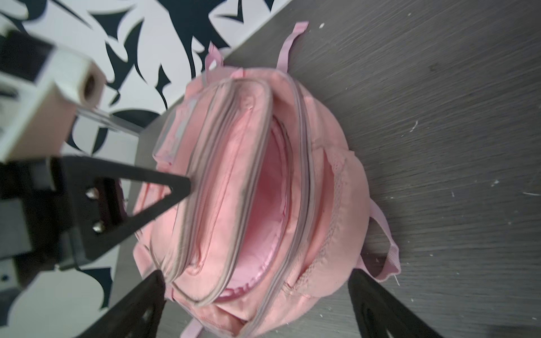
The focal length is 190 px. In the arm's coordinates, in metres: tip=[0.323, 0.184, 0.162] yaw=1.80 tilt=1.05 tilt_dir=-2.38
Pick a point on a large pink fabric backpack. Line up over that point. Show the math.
Large pink fabric backpack: at (275, 268)
Spot straight below the gripper: (330, 265)
Gap right in the picture: about -0.045 m
Gap up in the picture: about -0.002 m
Picture right, in the arm's axes = (cos(yaw), sin(yaw)) = (cos(1.80), sin(1.80)) = (-0.227, 0.974)
Picture up, in the arm's axes = (-sin(yaw), cos(yaw)) = (-0.974, -0.227)
Move = gap right * picture right + gap up * picture up = -0.045 * (-0.227, 0.974) + (-0.002) * (-0.974, -0.227) = (0.012, -0.043) m
Target = tip + move = (0.323, 0.184) + (0.012, -0.043) = (0.335, 0.141) m
Distance to move = sqrt(0.012^2 + (-0.043)^2) = 0.045 m
Lined up to begin with (within 0.02 m)? 0.045 >= 0.02, so no
